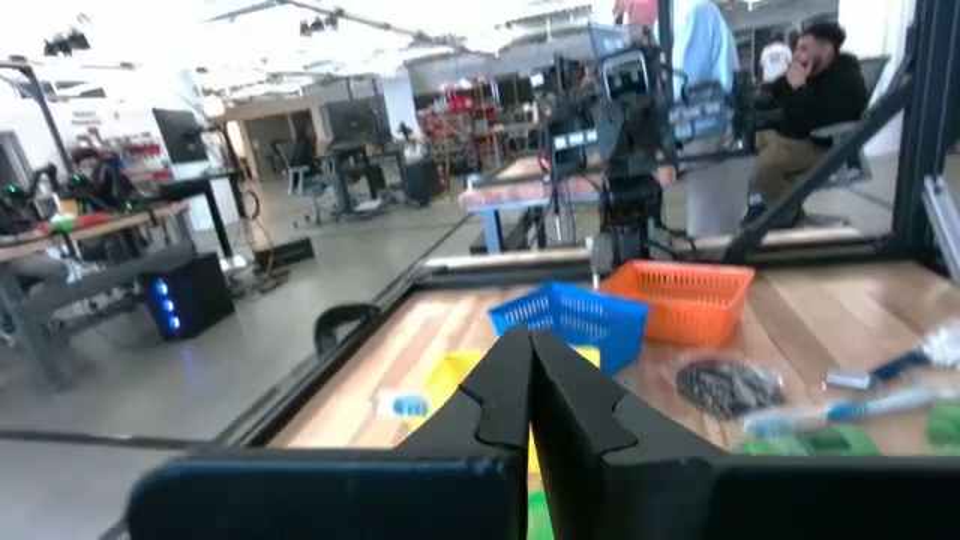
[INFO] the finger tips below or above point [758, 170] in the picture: below
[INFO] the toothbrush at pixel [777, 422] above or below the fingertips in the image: below
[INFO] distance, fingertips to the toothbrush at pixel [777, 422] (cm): 36.8
